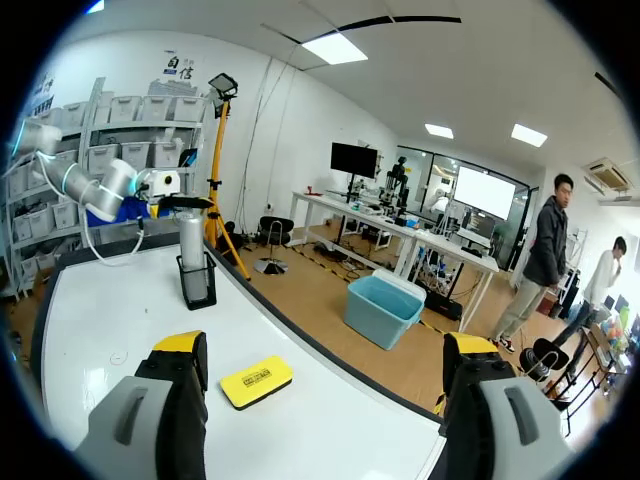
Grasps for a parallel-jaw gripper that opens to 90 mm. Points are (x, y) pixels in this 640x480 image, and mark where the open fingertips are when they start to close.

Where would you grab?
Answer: [[243, 367], [269, 406]]

